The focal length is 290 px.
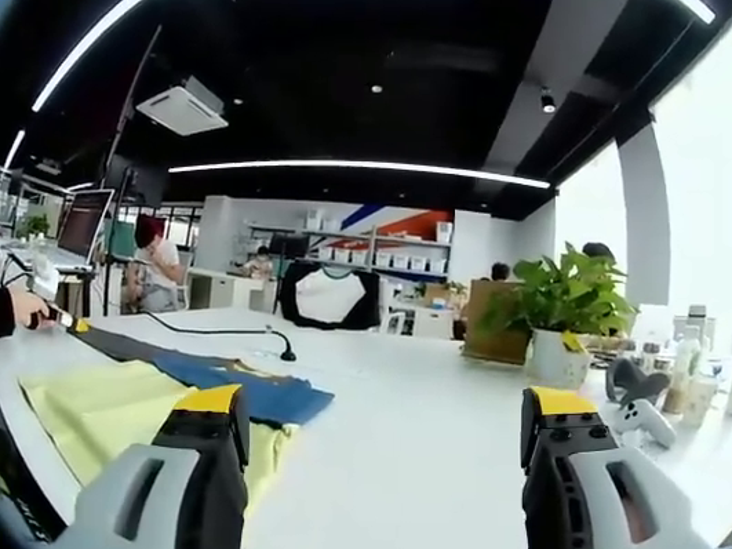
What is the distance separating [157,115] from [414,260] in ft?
15.45

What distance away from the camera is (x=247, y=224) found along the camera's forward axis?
19.890 ft

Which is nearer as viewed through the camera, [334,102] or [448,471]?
[448,471]

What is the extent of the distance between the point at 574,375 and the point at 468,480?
18.75 inches

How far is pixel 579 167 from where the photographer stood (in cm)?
275.6

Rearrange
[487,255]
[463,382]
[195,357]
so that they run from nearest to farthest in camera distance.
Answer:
[195,357], [463,382], [487,255]

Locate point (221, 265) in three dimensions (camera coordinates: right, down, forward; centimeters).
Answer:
(-320.5, -16.5, 587.8)

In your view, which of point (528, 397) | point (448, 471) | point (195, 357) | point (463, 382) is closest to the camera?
point (528, 397)

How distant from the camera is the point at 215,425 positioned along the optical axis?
7.6cm

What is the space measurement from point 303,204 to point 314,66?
12.285ft

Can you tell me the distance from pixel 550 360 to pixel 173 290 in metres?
2.67

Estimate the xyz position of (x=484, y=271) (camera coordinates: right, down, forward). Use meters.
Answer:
(2.165, -0.049, 5.025)

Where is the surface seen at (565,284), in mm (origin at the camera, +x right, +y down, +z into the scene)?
(466, 30, 566)

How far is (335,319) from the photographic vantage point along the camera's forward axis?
1268 millimetres

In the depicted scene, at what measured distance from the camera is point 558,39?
3.924 ft

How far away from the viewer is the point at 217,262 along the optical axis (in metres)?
5.89

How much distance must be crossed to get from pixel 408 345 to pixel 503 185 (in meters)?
4.33

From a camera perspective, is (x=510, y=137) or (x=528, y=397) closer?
(x=528, y=397)

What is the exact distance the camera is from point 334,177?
5352 millimetres

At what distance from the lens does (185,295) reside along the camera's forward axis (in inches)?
92.92

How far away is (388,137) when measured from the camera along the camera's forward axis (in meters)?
3.74

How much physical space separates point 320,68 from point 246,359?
9.592 feet

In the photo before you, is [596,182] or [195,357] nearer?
[195,357]
